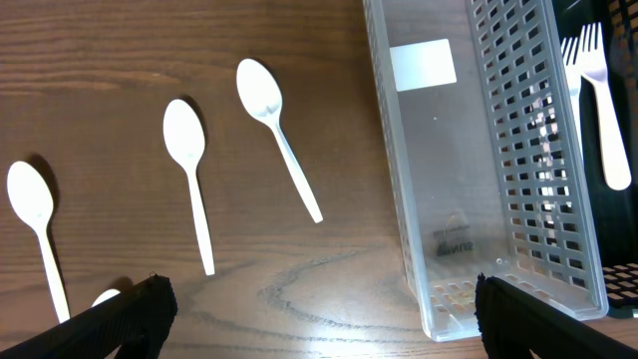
1. Compute the norm of the vector from point (x=283, y=268) to the table at (x=121, y=60). [centimeters] No need to be exact. Format: JSON
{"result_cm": 26}
2. Say which is more distant from the camera: point (x=541, y=83) or the table at (x=121, y=60). Format: JSON
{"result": "table at (x=121, y=60)"}
3. Guess how far point (x=464, y=47) is from the lens. [centimeters] No need to be exact. Format: JSON
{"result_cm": 32}
4. Of the two, point (x=283, y=268) and point (x=450, y=316), which one is farther back? Format: JSON
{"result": "point (x=283, y=268)"}
5. Quick one: depth of point (x=357, y=92) in centimeters? No need to be exact. Format: JSON
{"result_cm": 32}
